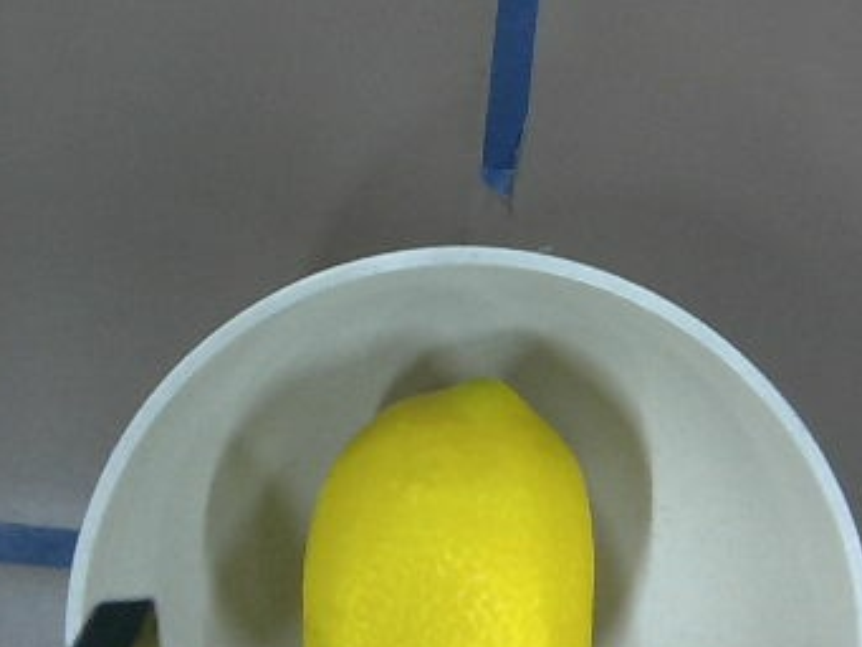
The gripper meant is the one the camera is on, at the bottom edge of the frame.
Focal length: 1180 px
Can you confirm the bowl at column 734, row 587 lies to the right of the end effector? Yes or no? Answer: Yes
How far must the end effector move forward until its tips are level with the bowl? No need to be exact. Use a full sentence. Answer: The gripper's remaining advance to be level with the bowl is 0.09 metres.
